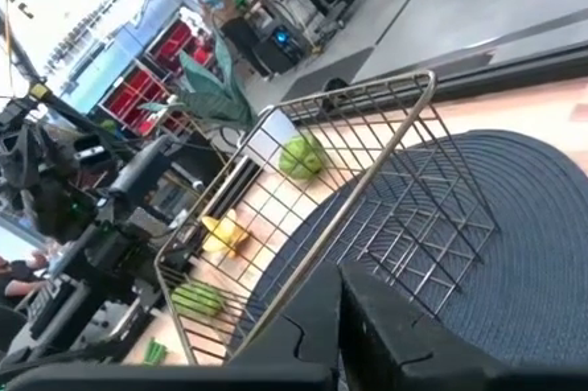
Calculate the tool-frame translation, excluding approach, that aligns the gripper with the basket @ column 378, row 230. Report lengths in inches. Shift 2.5 inches right and 4.2 inches down.
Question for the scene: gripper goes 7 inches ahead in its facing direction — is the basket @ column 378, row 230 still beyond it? yep
